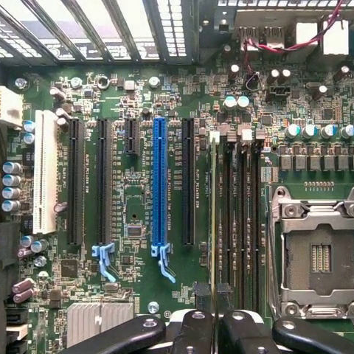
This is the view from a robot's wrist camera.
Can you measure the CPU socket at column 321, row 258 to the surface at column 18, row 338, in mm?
222 millimeters.
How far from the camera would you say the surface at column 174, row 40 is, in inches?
7.3 inches.
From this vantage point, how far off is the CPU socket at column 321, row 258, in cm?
20.1 centimeters.
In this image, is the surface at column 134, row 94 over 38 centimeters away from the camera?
No.
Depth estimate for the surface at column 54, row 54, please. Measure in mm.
213 millimeters.
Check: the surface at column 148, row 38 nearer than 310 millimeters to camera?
Yes.
